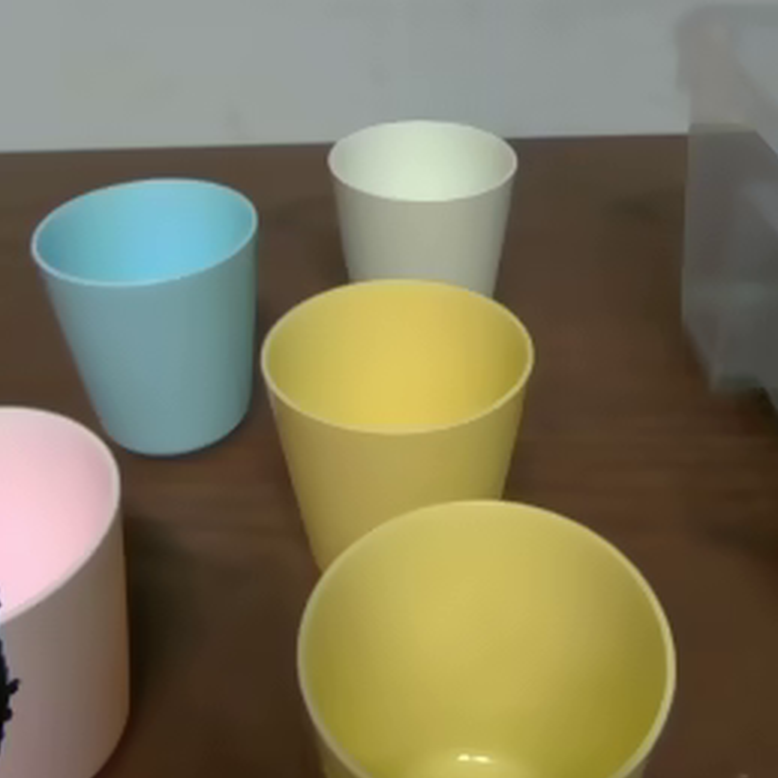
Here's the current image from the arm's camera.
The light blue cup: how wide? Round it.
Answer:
Just about 0.07 meters.
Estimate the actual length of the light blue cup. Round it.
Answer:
It comes to about 0.10 meters.
